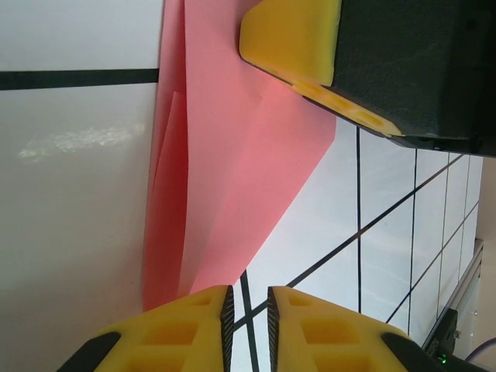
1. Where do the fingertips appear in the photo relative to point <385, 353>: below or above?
Above.
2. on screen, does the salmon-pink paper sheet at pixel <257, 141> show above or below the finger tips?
Above.
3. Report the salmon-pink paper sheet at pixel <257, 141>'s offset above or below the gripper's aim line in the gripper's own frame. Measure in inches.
Up by 1.3 inches.
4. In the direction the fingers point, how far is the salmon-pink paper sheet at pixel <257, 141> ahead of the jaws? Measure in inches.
2.0 inches.
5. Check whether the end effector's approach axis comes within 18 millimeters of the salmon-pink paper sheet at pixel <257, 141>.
No.
